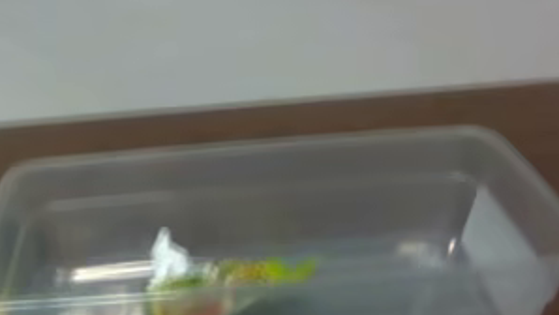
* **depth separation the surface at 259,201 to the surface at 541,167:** 15cm
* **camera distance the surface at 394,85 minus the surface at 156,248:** 29cm
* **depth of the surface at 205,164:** 40cm
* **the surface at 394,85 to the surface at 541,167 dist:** 18cm
